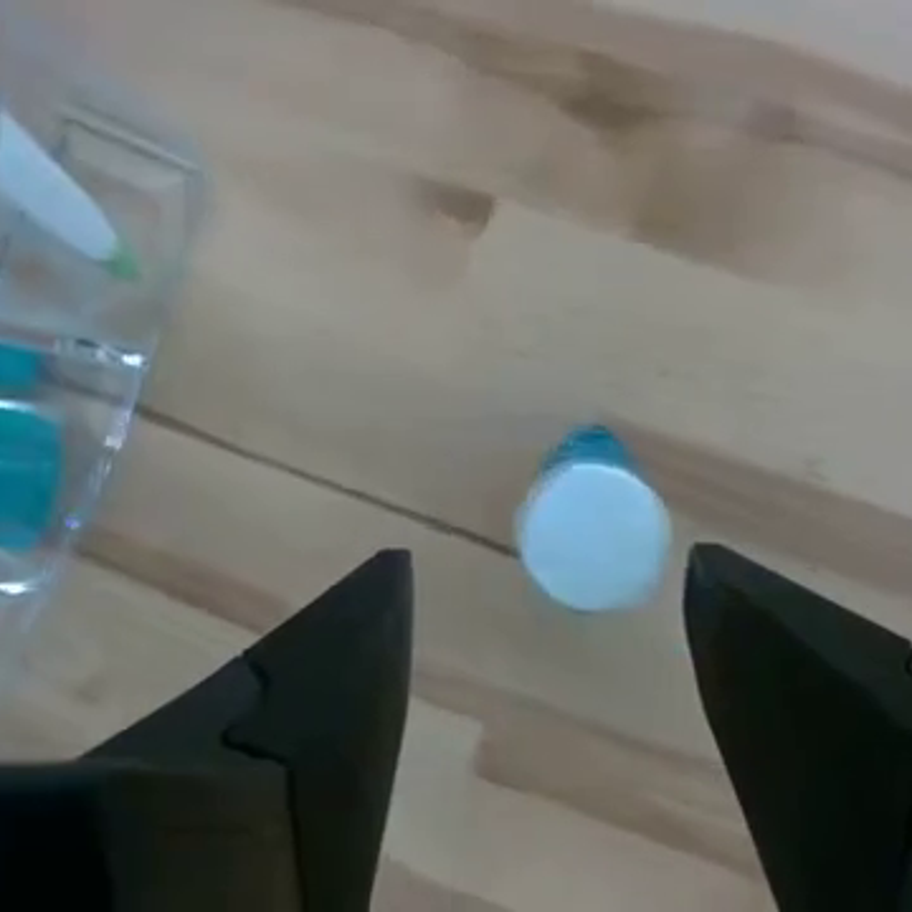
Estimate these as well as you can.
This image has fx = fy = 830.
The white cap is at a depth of 0.125 m.
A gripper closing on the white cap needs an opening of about 0.023 m.
